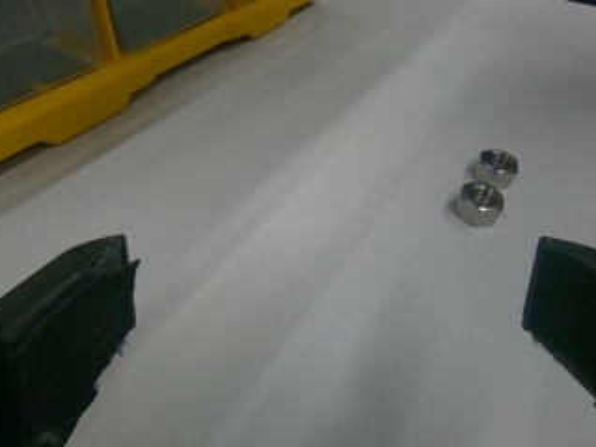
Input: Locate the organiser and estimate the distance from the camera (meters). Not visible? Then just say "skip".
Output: (38,112), 0.216m
